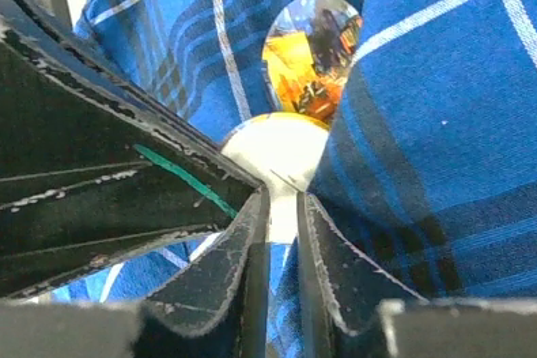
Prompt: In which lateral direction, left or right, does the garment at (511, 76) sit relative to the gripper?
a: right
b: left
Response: a

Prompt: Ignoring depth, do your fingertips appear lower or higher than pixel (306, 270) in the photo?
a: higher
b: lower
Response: a

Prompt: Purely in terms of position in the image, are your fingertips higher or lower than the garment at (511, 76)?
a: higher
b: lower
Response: b

